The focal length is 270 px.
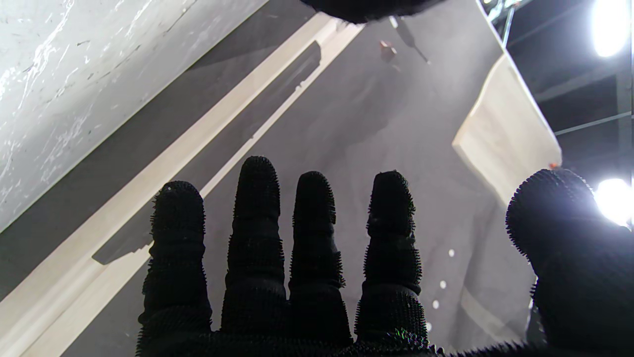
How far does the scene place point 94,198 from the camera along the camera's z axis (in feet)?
1.293

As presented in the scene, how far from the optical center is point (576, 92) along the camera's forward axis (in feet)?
8.706

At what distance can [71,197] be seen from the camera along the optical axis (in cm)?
38.1

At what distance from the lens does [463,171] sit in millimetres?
825

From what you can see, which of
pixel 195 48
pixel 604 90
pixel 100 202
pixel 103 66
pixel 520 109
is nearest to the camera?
pixel 103 66

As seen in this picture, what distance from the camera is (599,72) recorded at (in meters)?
2.508

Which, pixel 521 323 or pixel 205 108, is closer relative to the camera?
pixel 205 108

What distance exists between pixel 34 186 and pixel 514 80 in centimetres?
138.2

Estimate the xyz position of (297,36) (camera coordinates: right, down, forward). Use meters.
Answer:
(-0.035, -0.329, 0.616)

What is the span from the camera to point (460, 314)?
2.439ft

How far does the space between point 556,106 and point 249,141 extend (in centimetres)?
357.5

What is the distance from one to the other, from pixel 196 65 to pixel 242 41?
114 mm

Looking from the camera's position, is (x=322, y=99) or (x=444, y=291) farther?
(x=444, y=291)

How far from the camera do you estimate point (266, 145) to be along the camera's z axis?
0.549 meters

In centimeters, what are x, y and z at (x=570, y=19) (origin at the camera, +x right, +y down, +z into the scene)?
(252.8, -159.2, 259.9)

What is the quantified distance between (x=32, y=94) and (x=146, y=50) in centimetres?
13.8

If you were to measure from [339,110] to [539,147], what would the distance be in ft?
2.992

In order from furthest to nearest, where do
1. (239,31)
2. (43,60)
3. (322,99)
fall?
(322,99) > (239,31) > (43,60)

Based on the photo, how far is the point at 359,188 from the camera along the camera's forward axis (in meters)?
0.646

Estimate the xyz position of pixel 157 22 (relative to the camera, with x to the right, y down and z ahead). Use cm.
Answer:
(-18.4, -18.8, 31.8)

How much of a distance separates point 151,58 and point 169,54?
37 millimetres

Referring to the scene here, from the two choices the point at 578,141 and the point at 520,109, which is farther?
the point at 578,141

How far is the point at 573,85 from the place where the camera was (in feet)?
8.760
